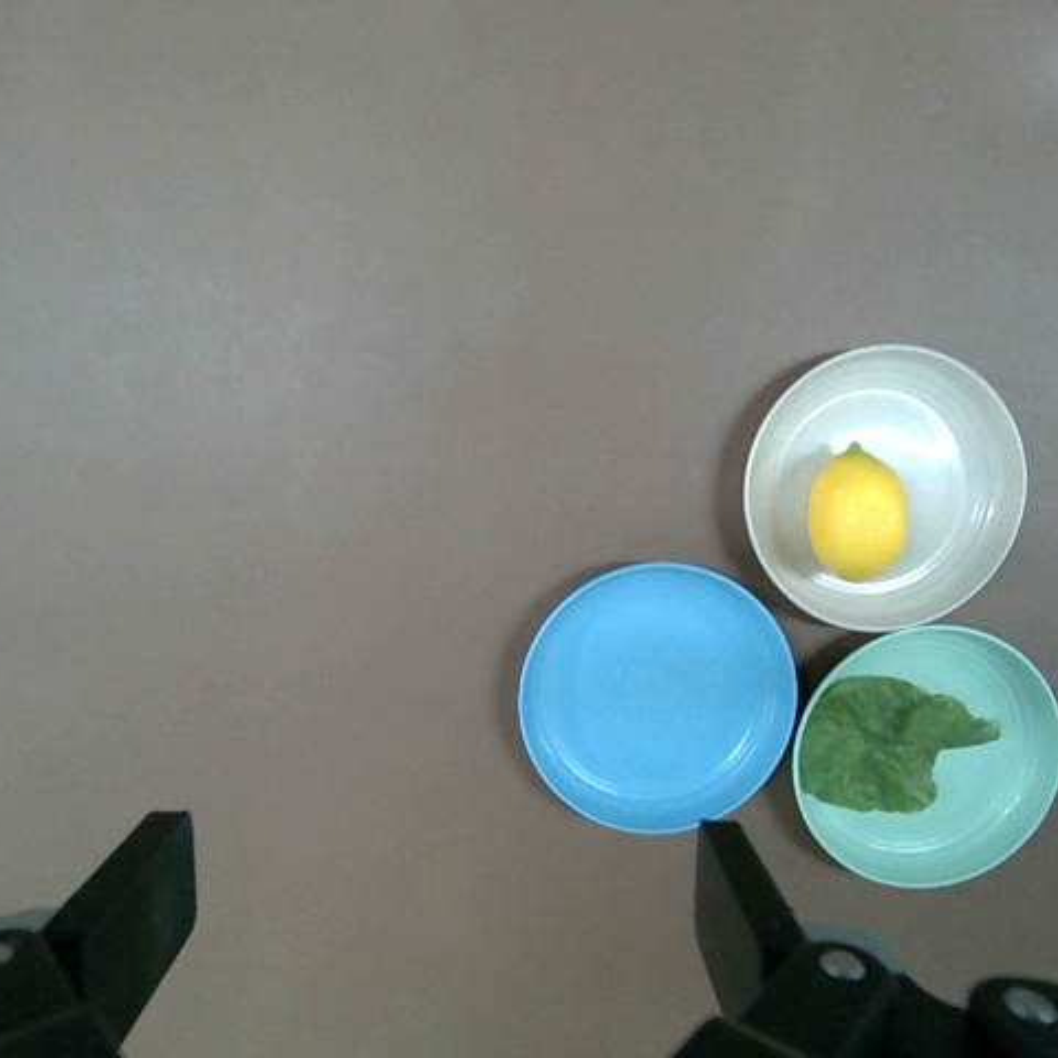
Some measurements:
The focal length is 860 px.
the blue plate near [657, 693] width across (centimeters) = 19.6
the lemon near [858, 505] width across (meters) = 0.075
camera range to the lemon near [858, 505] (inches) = 21.9
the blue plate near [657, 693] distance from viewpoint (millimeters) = 619
